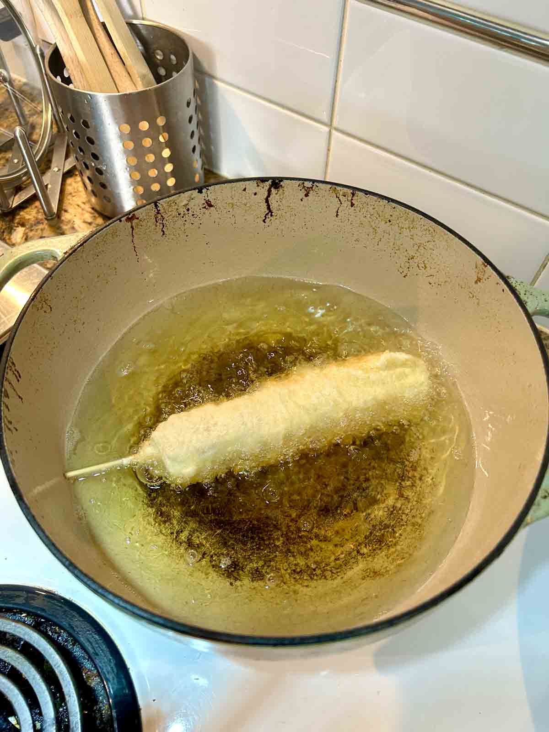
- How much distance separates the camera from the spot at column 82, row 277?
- around 21.8 inches
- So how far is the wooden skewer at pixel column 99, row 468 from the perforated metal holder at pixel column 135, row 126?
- around 10.4 inches
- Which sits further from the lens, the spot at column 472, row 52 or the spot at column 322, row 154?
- the spot at column 322, row 154
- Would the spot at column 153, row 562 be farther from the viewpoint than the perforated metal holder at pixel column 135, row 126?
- no
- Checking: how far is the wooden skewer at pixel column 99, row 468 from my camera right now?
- around 20.6 inches
